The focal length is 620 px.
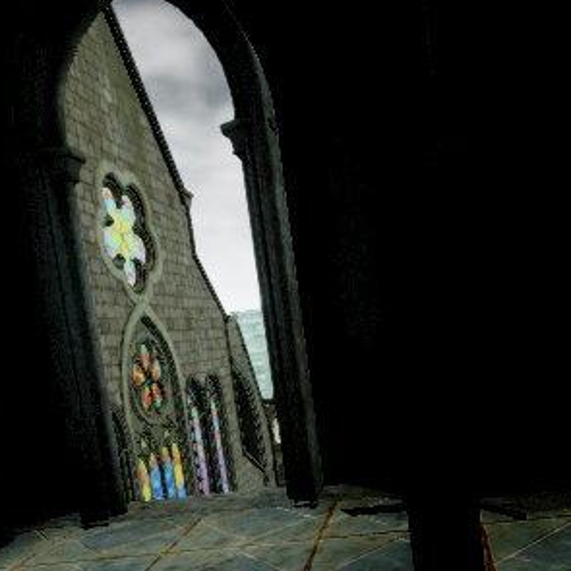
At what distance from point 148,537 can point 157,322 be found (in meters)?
17.1

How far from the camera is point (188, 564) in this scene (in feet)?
14.2

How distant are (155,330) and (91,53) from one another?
8.54 m

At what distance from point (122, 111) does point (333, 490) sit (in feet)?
63.7

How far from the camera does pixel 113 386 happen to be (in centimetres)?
1836

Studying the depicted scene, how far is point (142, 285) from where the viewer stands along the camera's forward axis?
71.0ft

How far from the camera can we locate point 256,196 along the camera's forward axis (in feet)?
18.1

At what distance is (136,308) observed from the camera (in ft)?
67.4

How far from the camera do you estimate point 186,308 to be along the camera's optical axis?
25.0m

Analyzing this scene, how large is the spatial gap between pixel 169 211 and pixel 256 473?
44.0ft

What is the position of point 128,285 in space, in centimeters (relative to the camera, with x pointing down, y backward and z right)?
(19, -2043, -474)

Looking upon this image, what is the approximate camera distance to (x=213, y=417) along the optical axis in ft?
88.6

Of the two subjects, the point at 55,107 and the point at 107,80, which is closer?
the point at 55,107

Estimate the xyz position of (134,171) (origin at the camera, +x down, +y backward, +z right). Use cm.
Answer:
(-357, -2255, -485)

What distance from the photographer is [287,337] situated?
535cm

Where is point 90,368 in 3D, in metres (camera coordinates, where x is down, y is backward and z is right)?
(0.81, -5.91, -1.75)

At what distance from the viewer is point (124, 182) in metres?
21.5

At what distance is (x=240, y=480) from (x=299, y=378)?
947 inches

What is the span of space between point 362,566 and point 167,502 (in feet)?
9.24
